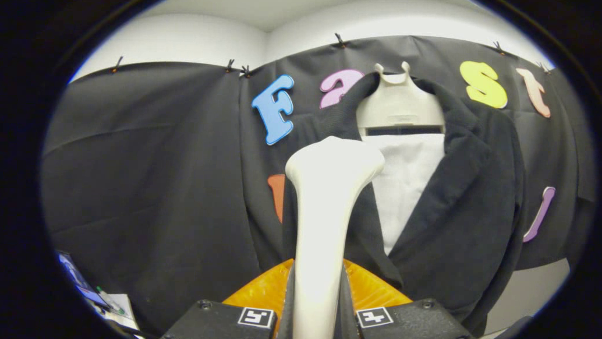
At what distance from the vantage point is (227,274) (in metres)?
0.741

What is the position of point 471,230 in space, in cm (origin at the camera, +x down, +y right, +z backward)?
(8.6, 22.1, -15.4)

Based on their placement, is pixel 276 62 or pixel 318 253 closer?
pixel 318 253

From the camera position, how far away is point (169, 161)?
638 mm

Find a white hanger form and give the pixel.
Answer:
[400, 105]

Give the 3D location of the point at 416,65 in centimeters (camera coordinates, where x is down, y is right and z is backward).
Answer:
(-48.2, 42.2, -50.6)

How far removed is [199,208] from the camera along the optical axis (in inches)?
28.35

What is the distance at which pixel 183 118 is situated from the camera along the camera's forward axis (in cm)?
68.2

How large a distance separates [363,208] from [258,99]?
0.881m

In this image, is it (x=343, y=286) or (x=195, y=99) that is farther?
(x=195, y=99)

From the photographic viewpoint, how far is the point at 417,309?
47mm

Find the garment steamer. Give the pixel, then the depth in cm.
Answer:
[323,230], 11.7 cm

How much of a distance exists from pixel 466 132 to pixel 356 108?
16.6 centimetres

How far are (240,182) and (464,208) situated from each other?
0.880 meters

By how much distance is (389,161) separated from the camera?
231 mm

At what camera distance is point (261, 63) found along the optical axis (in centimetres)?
148.3

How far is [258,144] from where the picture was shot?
0.897 m

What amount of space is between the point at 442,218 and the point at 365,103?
224 millimetres

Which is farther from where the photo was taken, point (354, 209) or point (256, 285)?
point (354, 209)
